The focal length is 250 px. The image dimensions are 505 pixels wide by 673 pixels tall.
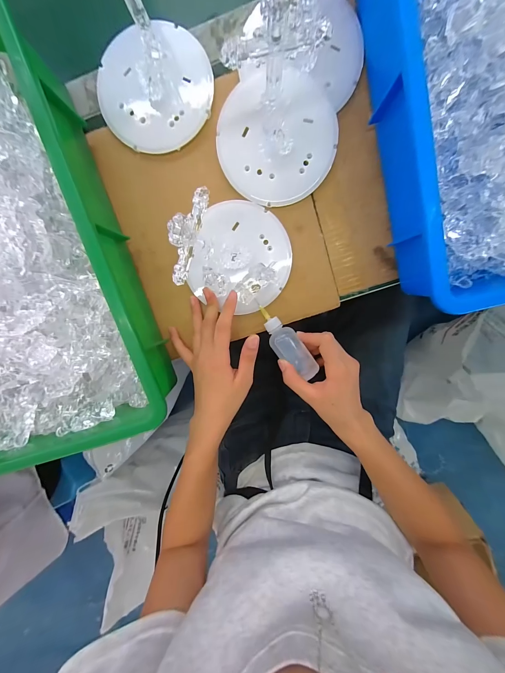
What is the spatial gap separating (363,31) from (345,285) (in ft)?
0.85

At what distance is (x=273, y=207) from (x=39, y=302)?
0.894 feet

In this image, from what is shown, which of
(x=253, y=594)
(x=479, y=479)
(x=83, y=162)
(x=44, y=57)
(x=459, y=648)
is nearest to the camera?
(x=459, y=648)

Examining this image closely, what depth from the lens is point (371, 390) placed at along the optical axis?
43.7 centimetres

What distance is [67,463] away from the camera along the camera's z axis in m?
0.69

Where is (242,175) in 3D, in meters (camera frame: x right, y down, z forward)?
(-0.011, -0.184, 0.291)

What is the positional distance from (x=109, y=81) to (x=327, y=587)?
56.1 cm

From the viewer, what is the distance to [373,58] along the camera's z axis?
0.884 ft

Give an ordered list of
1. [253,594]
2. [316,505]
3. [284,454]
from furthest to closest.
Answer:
[284,454]
[316,505]
[253,594]

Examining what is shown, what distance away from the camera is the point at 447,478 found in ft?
4.03

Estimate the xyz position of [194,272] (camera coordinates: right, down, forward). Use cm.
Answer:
(-7.0, -7.8, 30.7)

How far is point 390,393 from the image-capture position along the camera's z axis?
44.1 centimetres

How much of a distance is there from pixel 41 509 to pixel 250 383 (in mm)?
614

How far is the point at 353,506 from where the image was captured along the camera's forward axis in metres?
0.35

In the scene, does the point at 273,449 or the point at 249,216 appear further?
the point at 273,449

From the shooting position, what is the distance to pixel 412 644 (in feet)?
0.59

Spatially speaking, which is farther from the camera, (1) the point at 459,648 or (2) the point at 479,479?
(2) the point at 479,479

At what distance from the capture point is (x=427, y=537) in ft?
1.00

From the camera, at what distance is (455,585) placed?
0.889ft

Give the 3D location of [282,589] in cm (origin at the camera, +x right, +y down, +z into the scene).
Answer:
(2.8, 22.9, 23.0)

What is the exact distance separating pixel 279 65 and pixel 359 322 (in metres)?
0.36

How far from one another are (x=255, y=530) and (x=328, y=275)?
32.7 cm

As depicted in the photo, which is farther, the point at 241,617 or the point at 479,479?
the point at 479,479
